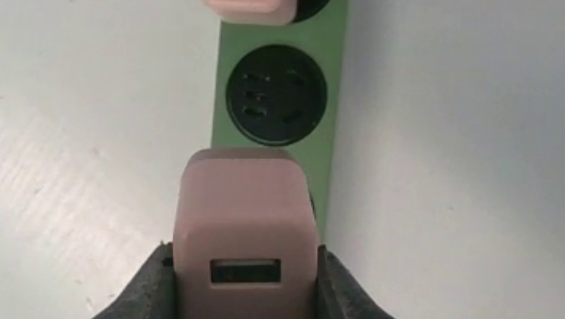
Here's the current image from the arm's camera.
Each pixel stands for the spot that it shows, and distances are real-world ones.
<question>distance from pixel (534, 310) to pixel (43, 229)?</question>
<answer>20.8 centimetres</answer>
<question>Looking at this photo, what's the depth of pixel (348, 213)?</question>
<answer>28.1 centimetres</answer>
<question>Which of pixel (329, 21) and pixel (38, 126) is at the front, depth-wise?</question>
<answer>pixel (329, 21)</answer>
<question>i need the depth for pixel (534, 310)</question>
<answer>28.0 centimetres</answer>
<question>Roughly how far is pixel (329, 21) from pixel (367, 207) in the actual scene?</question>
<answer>7.8 centimetres</answer>
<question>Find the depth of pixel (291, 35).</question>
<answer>24.8 centimetres</answer>
